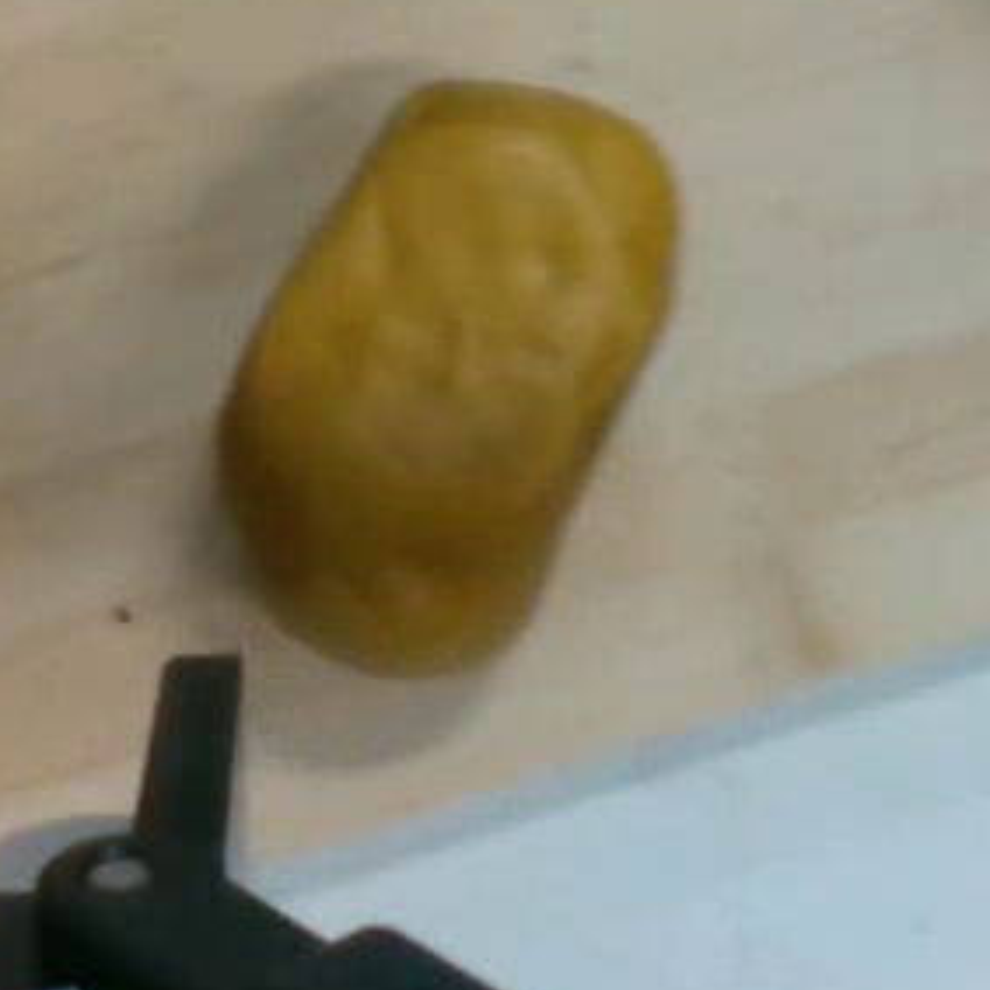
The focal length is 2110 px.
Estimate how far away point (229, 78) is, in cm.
35.5
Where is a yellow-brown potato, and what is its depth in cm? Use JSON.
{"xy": [439, 369], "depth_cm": 29.5}
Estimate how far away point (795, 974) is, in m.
0.340
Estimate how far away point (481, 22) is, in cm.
35.7
